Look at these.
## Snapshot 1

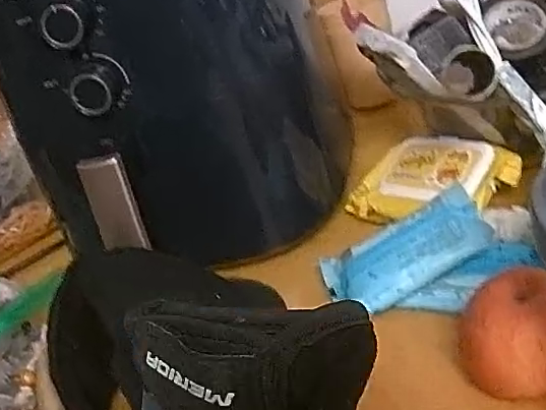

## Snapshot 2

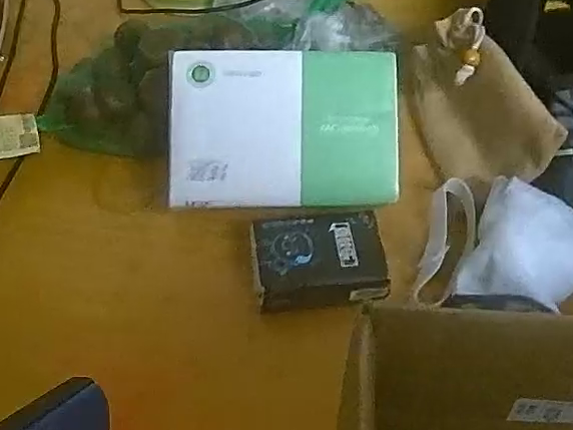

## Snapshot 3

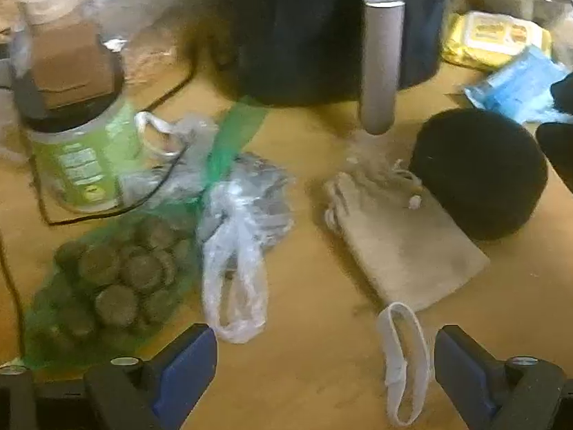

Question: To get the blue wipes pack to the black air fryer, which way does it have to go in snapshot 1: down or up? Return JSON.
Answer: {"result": "up"}

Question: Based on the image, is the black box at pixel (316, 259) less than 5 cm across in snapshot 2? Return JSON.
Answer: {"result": false}

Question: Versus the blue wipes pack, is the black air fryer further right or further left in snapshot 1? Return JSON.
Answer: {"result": "left"}

